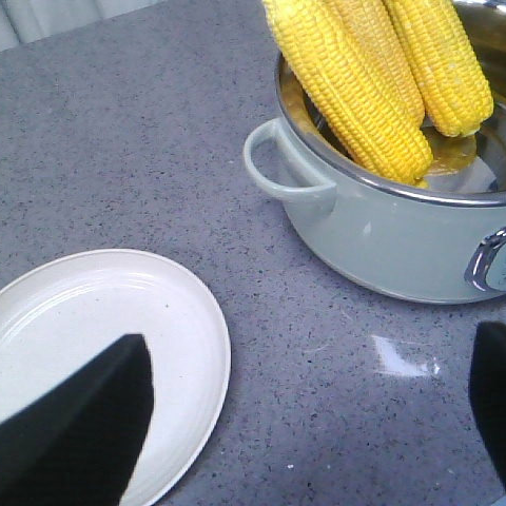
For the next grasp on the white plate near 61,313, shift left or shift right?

Left.

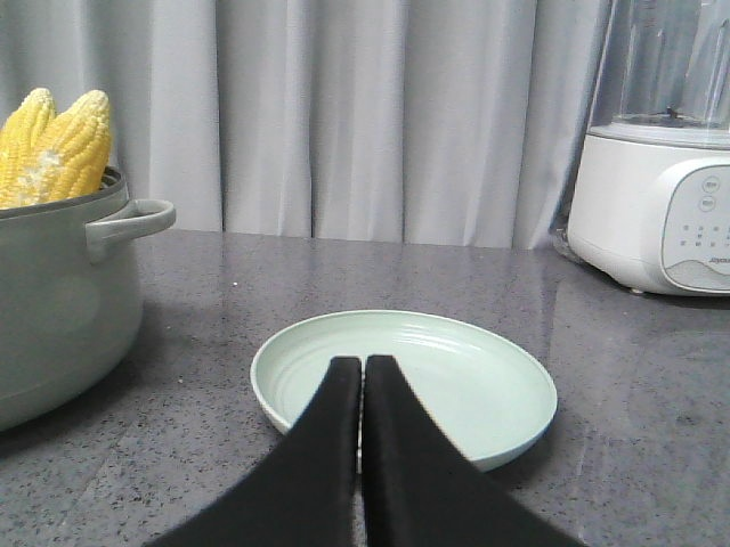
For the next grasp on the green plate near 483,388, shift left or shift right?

Right.

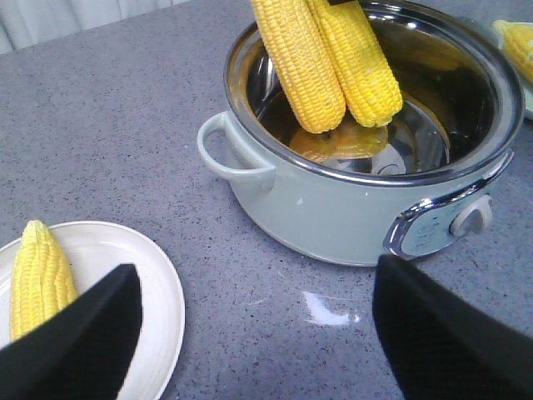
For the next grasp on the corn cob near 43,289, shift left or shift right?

Left.

